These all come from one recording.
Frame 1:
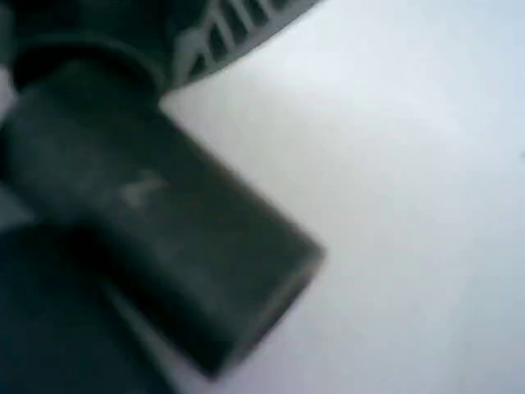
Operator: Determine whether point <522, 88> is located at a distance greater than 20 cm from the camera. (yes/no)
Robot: no
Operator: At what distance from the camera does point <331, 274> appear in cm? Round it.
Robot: 16 cm
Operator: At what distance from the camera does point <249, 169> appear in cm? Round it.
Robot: 13 cm
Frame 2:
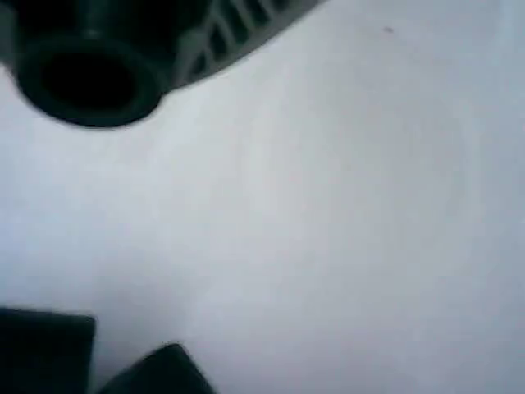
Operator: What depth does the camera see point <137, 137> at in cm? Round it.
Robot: 19 cm
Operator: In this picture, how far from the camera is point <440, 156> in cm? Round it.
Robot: 18 cm
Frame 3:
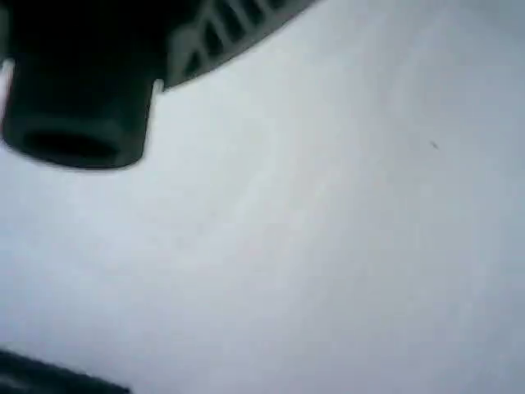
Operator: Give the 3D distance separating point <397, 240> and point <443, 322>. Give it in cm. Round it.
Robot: 8 cm
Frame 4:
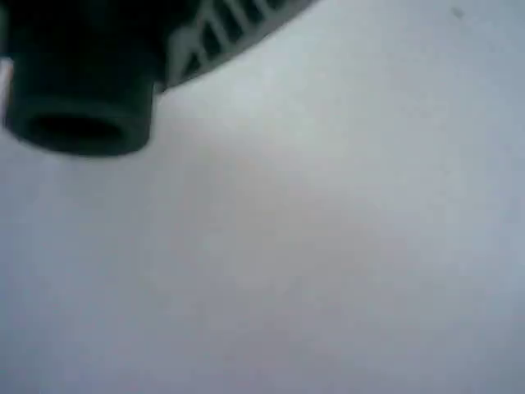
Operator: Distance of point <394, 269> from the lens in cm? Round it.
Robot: 16 cm
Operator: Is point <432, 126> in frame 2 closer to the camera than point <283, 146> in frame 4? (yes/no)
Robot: no
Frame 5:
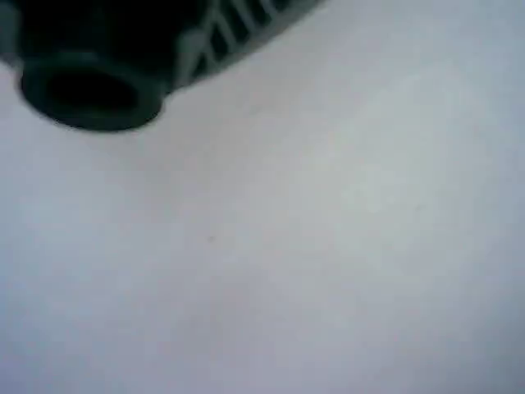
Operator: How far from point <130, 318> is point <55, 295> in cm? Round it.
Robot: 4 cm
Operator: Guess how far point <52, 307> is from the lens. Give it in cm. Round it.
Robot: 19 cm
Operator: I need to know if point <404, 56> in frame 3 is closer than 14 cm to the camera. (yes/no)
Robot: no
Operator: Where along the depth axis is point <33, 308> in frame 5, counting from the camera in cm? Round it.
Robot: 19 cm
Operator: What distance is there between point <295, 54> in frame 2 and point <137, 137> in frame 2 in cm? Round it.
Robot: 9 cm
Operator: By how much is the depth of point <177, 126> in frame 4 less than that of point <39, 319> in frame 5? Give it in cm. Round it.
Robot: 5 cm
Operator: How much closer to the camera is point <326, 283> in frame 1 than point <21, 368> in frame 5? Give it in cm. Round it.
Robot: 3 cm
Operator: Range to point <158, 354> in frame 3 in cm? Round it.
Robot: 27 cm
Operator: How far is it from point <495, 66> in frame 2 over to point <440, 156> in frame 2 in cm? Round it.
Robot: 4 cm
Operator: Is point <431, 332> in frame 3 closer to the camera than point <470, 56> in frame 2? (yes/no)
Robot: no
